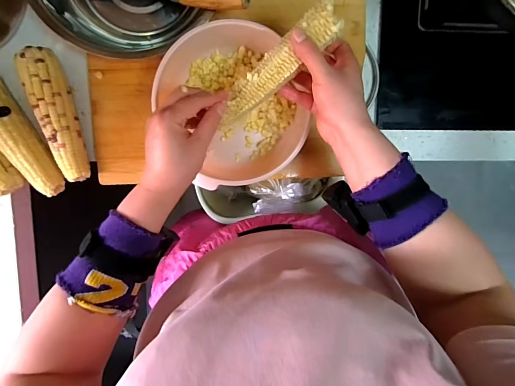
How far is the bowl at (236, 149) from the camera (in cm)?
46.8
